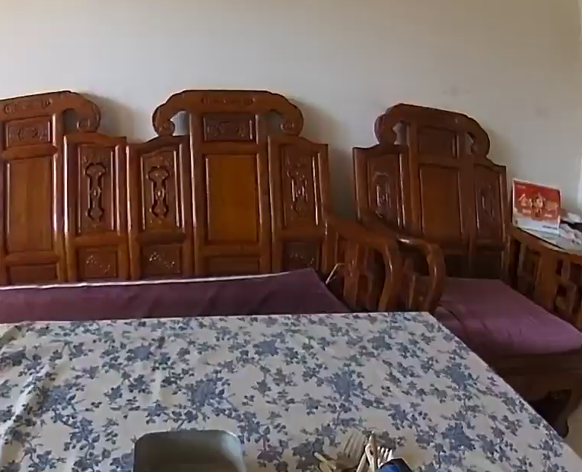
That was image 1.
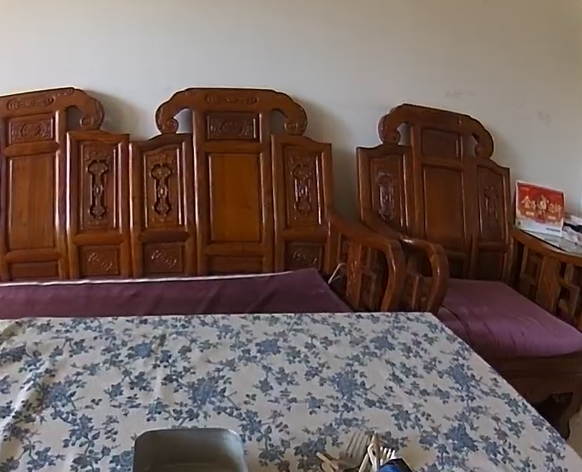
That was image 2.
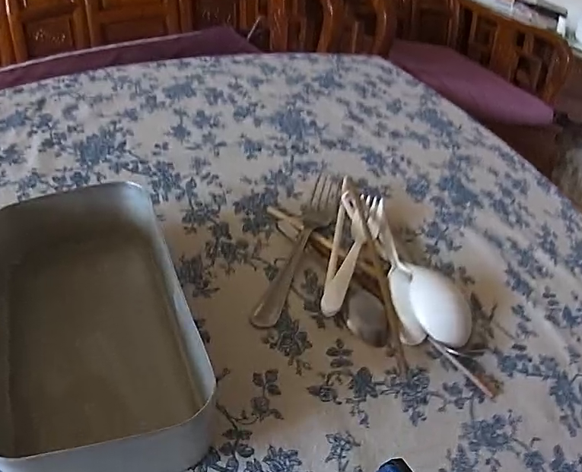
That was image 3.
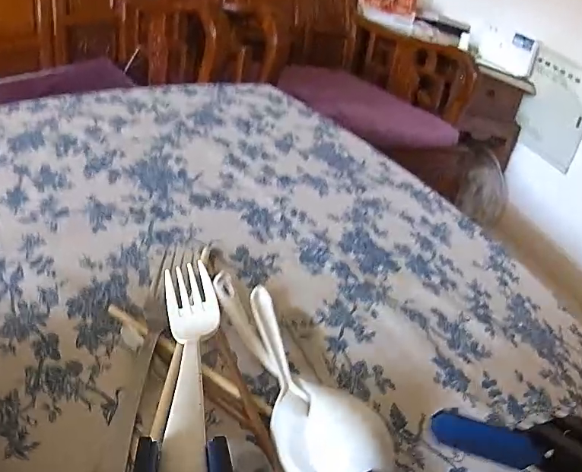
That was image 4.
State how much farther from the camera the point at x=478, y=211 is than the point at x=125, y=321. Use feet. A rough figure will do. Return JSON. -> {"estimate_ft": 5}
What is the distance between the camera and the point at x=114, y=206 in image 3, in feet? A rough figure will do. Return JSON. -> {"estimate_ft": 1}
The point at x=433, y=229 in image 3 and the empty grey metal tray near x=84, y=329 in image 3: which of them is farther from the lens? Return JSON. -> {"estimate": "point at x=433, y=229 in image 3"}
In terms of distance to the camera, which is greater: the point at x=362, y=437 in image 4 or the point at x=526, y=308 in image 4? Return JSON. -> {"estimate": "point at x=526, y=308 in image 4"}
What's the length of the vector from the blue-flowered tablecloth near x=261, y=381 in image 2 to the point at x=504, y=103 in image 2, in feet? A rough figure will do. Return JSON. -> {"estimate_ft": 6}
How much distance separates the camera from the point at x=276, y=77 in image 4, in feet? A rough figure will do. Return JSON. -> {"estimate_ft": 3}
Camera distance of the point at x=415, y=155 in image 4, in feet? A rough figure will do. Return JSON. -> {"estimate_ft": 4}
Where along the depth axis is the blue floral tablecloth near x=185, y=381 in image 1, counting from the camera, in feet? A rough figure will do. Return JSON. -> {"estimate_ft": 2}
